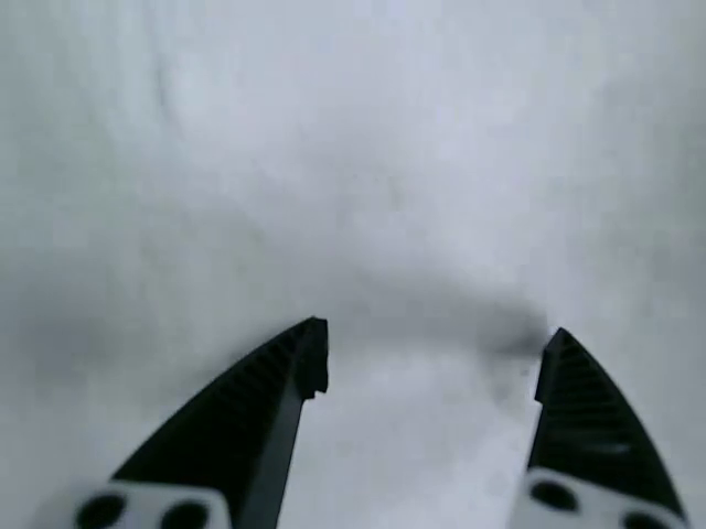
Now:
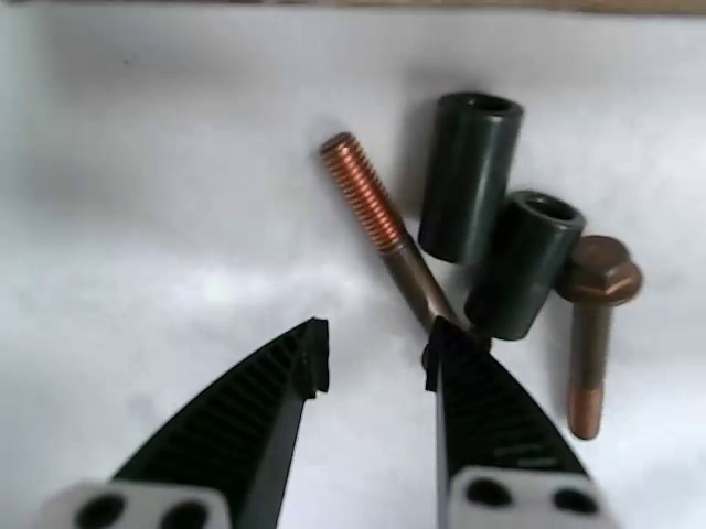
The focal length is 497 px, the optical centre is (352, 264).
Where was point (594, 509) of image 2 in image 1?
on the gripper
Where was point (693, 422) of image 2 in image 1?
out of view
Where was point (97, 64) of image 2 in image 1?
out of view
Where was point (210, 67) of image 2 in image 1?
out of view
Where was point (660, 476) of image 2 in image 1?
out of view
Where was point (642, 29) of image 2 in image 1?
out of view
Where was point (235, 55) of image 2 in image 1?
out of view
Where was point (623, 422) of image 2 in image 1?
out of view
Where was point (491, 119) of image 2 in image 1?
out of view
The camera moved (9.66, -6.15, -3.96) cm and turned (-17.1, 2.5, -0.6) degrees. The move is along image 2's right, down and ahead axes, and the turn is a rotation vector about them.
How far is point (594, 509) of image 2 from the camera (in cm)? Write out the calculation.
In image 1: it moves with the camera, so can't triangulate
Depth by eye ≈ 7.2 cm
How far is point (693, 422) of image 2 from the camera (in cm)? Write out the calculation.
In image 1: out of view, so can't triangulate
Depth by eye ≈ 16.6 cm
